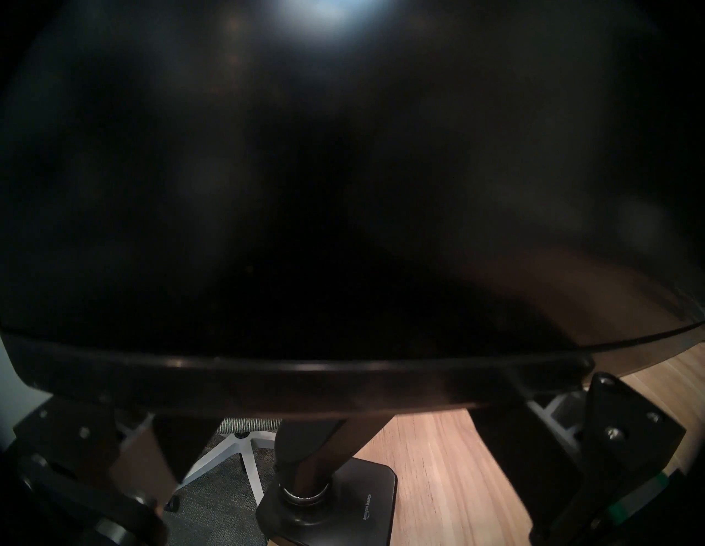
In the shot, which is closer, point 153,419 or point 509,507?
point 153,419

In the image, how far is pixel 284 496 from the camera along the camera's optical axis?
7.11 inches

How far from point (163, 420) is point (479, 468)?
1.044 feet

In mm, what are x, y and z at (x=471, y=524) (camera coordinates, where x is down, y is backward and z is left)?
(224, -191, -107)

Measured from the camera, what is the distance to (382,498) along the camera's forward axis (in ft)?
0.658

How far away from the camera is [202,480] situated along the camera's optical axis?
0.844 m

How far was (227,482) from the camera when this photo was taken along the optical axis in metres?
0.860

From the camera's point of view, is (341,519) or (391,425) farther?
(391,425)

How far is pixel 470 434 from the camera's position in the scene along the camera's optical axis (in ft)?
0.974

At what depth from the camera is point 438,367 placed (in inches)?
1.97

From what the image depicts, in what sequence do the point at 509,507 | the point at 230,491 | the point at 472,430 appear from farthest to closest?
1. the point at 230,491
2. the point at 472,430
3. the point at 509,507

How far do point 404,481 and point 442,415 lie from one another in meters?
0.112

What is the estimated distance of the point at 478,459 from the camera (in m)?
0.263

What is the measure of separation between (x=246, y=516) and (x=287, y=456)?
96.5 cm

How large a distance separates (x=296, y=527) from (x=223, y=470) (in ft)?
3.387

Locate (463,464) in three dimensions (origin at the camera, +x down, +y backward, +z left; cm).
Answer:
(20.6, -25.7, -12.1)

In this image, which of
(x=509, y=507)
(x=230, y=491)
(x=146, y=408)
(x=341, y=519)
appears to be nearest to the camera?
(x=146, y=408)

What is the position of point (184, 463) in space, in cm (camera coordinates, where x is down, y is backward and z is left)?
(5.3, -6.2, 4.6)

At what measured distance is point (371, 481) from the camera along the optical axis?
0.215 m

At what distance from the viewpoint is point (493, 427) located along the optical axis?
7.2cm

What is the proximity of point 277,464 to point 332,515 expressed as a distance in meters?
0.068

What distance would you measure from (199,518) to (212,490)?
0.125 metres
